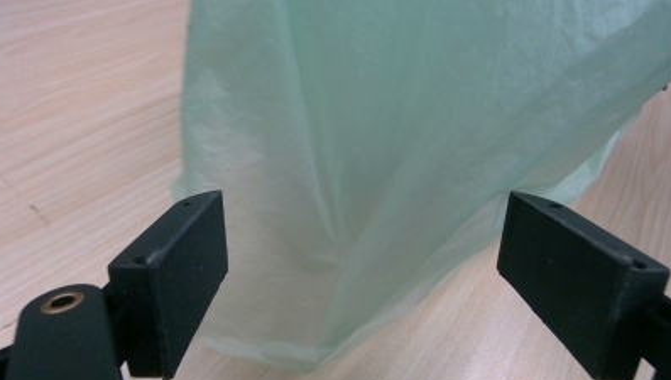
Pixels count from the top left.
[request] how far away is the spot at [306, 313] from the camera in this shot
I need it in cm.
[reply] 15.8 cm.
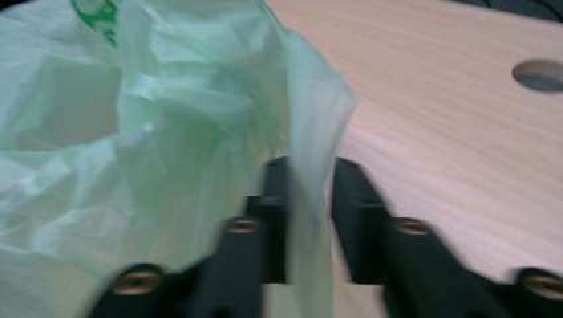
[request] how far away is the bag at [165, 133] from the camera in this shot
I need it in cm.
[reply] 17.3 cm.
